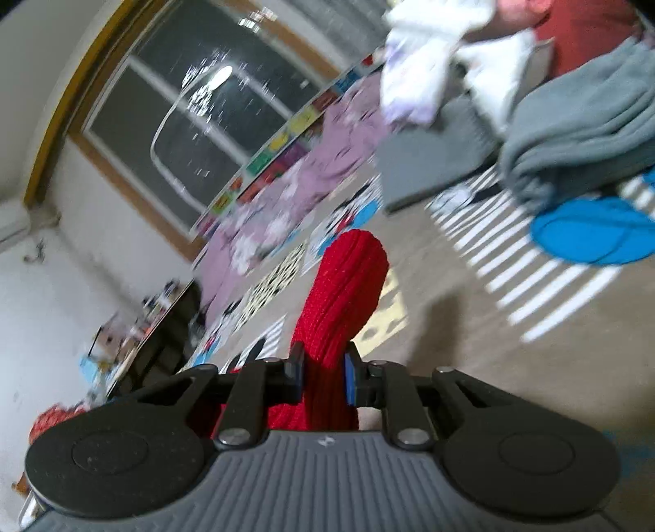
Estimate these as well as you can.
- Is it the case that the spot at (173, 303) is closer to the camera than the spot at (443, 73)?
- No.
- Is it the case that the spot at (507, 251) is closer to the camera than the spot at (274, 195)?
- Yes.
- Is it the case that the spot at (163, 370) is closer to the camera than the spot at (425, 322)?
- No.
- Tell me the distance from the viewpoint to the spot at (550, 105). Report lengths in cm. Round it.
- Maybe 20 centimeters.
